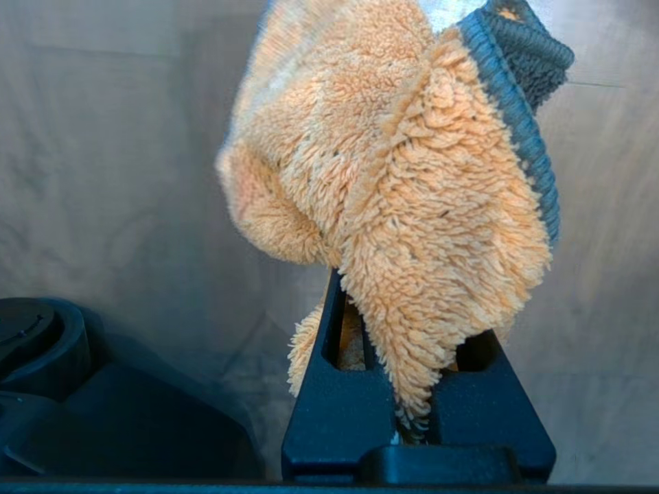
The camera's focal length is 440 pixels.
- If you measured from the camera, would the surface at (100, 356) or the surface at (117, 190) be closer?
- The surface at (117, 190).
- Need depth of the surface at (270, 323) from the camera.
- 485 millimeters.
- I'd like the distance from the camera to the surface at (174, 304).
- 485 millimeters.
- How far does the surface at (270, 323) sit from the surface at (540, 341)?
- 296 millimeters.
- What is the distance between the camera and the surface at (540, 341)?
- 465 millimeters.
